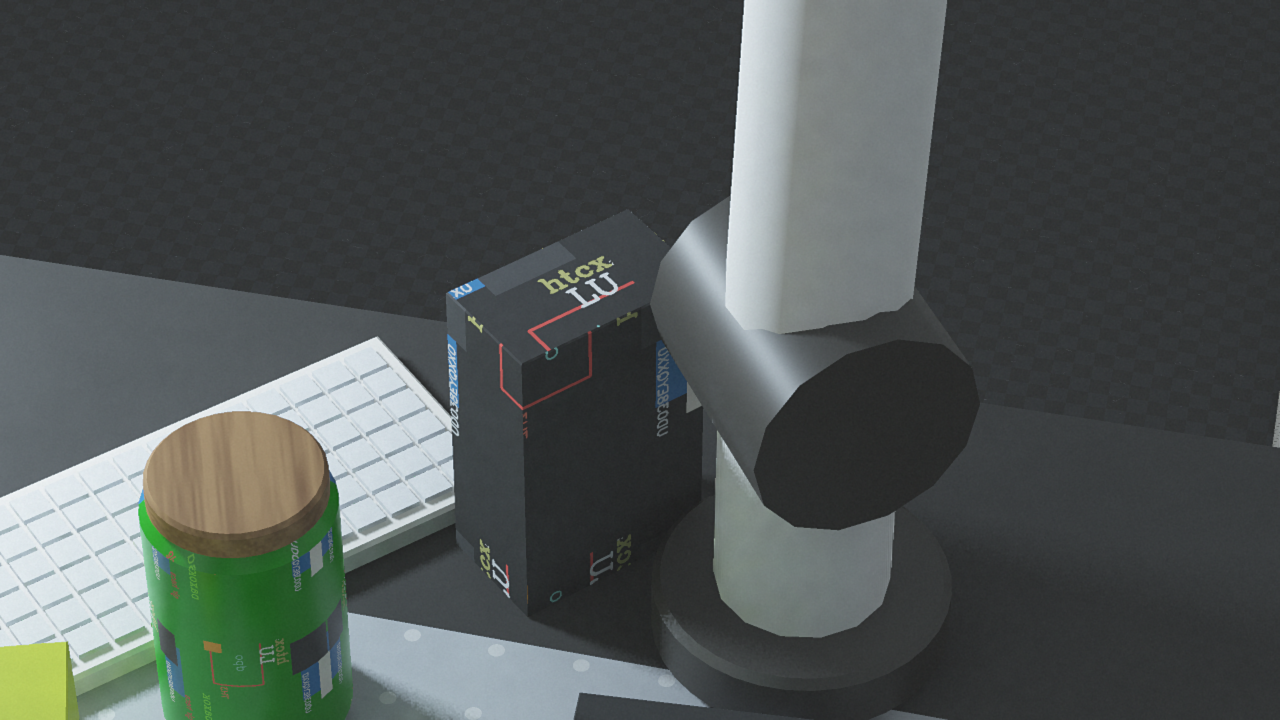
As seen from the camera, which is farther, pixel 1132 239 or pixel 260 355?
pixel 1132 239

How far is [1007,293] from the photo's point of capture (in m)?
3.316

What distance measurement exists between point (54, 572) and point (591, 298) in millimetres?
302

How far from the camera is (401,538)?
70.09 inches

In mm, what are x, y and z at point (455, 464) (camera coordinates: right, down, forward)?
(-89, 50, 1749)

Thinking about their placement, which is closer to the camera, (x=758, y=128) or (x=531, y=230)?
(x=758, y=128)

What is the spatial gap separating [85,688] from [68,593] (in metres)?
0.053

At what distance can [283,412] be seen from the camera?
6.029 feet

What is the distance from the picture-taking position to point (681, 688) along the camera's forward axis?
1.718 m

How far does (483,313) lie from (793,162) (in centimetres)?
21.5

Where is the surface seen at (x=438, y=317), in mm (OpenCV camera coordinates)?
(-182, -38, 3288)

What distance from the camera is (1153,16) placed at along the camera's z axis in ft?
11.899

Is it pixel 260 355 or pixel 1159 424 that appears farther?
pixel 1159 424

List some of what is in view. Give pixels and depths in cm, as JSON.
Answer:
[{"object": "jar", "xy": [246, 572], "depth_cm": 158.9}]

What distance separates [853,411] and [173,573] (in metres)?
0.307

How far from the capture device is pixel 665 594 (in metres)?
1.715

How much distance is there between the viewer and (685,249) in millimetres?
1630

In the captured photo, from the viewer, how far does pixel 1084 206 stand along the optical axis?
11.180ft
